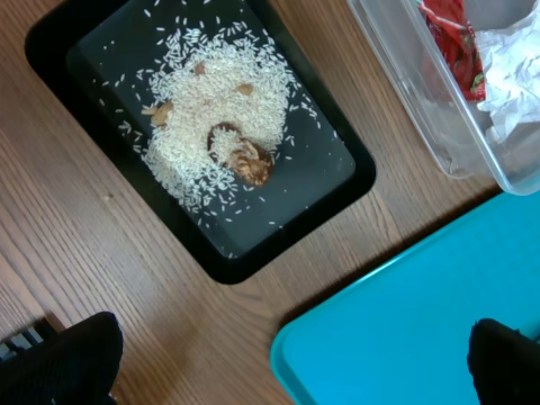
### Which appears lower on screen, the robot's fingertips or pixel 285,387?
pixel 285,387

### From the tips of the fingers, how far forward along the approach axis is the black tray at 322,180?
approx. 0.269 metres

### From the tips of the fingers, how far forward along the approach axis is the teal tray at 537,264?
approx. 0.264 metres

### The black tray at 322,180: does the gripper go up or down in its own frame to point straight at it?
down

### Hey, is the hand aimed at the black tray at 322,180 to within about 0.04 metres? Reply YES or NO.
NO

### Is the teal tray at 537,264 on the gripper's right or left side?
right

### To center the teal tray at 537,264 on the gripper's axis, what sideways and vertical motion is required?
0.268 metres right, then 0.168 metres down

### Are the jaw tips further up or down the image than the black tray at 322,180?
down

